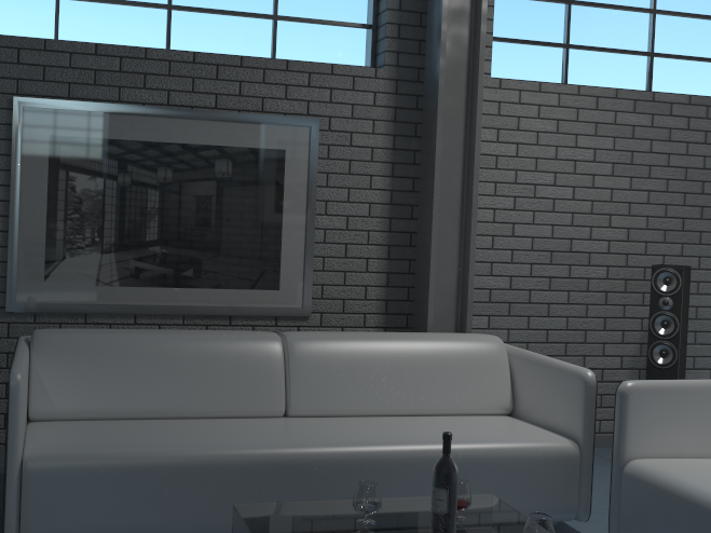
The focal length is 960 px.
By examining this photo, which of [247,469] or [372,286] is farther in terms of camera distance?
[372,286]

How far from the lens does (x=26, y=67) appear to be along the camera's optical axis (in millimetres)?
4405

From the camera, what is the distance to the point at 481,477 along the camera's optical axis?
3710 millimetres

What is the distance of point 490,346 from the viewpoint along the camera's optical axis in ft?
14.5

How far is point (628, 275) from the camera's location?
5.46 metres

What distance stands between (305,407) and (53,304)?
53.7 inches

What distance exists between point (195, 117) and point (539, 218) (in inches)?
76.8

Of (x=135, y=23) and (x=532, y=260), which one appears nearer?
(x=135, y=23)

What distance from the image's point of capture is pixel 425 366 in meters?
4.28

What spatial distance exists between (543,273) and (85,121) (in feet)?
8.38

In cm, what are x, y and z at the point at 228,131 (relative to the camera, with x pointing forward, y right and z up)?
(470, -63, 67)

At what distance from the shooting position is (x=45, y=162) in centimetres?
444

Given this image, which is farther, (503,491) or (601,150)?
(601,150)

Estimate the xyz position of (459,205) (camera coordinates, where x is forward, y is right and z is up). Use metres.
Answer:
(4.88, 0.52, 0.31)

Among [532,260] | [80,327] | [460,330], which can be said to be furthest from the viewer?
[532,260]

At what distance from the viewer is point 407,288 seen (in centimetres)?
506

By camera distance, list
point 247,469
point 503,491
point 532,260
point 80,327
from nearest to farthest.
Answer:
point 247,469 → point 503,491 → point 80,327 → point 532,260

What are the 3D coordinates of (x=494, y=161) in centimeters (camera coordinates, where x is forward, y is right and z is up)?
(517, 74, 57)

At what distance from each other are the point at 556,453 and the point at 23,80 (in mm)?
2902

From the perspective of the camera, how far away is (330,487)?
3.52 m

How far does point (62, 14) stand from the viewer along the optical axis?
4.63m

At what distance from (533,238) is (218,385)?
211 cm

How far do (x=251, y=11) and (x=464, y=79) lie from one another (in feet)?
3.78
